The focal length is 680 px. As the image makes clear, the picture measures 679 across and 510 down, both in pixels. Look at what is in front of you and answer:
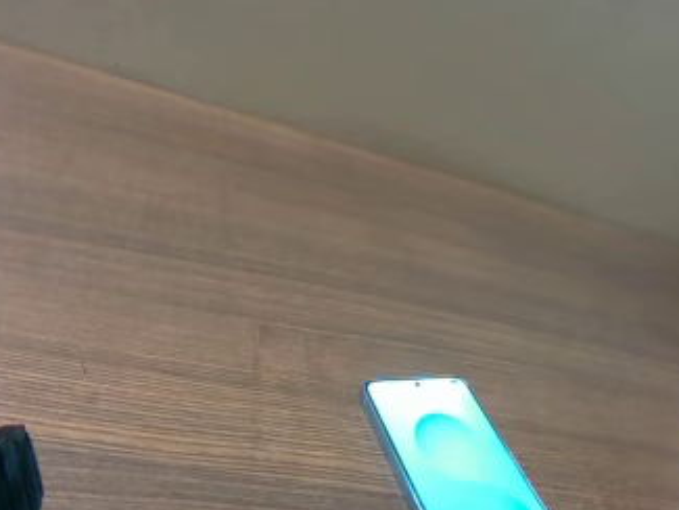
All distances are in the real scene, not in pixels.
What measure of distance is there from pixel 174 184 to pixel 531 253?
0.311 m

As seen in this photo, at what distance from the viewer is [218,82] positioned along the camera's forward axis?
0.596 meters

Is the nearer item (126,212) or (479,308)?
(126,212)

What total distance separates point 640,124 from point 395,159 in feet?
0.838

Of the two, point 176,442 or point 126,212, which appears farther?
point 126,212

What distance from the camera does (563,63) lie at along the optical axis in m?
0.619

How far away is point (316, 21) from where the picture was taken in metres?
0.572

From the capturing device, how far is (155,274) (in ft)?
1.284

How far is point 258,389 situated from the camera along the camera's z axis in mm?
348

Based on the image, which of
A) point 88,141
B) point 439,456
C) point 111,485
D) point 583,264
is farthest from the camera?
point 583,264

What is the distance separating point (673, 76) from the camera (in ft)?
2.096

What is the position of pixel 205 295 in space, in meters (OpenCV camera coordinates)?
(-0.076, 0.023, 0.393)

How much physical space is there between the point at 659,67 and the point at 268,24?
1.235 feet

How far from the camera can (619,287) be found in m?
0.604

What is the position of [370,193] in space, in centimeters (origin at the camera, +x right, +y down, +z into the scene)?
(2.8, -5.3, 57.5)

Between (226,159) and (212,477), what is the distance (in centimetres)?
29.1

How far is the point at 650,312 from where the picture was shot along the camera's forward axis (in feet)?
1.925

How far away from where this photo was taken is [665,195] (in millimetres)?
727

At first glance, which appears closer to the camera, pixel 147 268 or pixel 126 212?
pixel 147 268

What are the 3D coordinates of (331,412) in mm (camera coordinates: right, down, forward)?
(-4, 81, 353)

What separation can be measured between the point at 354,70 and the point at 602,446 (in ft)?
1.223

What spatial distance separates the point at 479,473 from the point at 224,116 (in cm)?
38.1

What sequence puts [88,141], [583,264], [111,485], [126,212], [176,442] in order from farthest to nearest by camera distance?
[583,264] > [88,141] > [126,212] > [176,442] > [111,485]
